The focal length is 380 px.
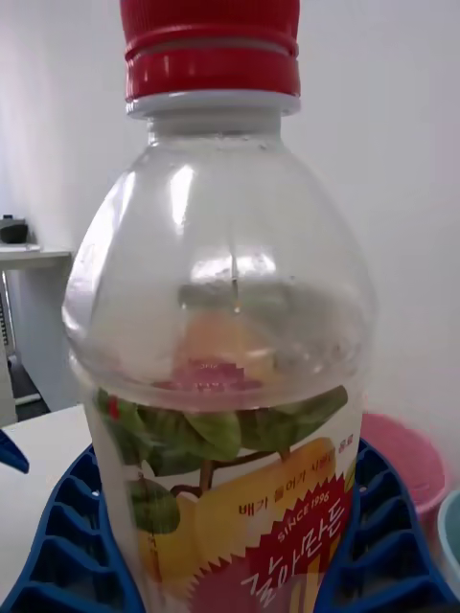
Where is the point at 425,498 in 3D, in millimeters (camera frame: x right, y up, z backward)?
(163, -155, -304)

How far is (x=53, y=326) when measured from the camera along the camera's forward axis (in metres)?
1.77

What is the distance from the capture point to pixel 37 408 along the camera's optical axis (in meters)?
2.20

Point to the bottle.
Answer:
[230,383]

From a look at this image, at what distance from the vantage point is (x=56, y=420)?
0.83m

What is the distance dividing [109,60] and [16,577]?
3.480 feet

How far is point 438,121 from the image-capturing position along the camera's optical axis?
1.251 feet

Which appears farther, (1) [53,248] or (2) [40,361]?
(2) [40,361]

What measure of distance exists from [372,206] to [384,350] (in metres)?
0.18

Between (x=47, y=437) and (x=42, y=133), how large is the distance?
47.55 inches

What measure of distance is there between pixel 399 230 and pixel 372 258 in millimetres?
46

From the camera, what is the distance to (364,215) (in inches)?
18.08

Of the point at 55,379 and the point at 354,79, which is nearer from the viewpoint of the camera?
the point at 354,79

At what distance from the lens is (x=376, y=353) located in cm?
47.8

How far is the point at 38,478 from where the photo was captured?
64.7 centimetres

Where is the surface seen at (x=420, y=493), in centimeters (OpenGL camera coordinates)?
(16.6, -15.8, -31.9)

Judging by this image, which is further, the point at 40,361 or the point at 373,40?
the point at 40,361

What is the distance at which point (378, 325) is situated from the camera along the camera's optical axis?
0.47 metres
